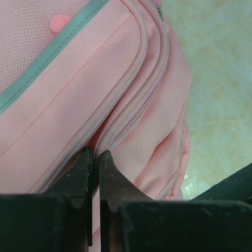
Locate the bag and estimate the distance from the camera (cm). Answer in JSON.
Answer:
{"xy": [1, 94], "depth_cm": 14.6}

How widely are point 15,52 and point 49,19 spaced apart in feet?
0.111

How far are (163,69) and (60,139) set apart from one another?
9.1cm

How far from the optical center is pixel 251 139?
292 millimetres

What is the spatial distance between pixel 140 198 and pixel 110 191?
0.011 metres

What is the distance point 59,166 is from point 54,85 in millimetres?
54

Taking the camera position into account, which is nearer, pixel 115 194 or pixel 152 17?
pixel 115 194

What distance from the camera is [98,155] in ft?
0.439

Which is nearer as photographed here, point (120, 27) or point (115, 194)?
point (115, 194)

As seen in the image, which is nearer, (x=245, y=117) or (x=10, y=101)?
(x=10, y=101)

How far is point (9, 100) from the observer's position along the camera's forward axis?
145 mm

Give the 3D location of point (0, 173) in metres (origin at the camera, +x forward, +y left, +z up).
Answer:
(0.135, 0.080, -0.031)

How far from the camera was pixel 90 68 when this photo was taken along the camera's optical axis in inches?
5.96

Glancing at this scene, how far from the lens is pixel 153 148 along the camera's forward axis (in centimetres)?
17.1

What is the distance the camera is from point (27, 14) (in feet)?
0.507

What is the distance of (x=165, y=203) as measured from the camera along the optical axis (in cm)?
3.5

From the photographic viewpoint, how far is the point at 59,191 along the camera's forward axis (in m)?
0.078

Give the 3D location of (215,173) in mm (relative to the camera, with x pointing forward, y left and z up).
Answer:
(276, -101, -55)
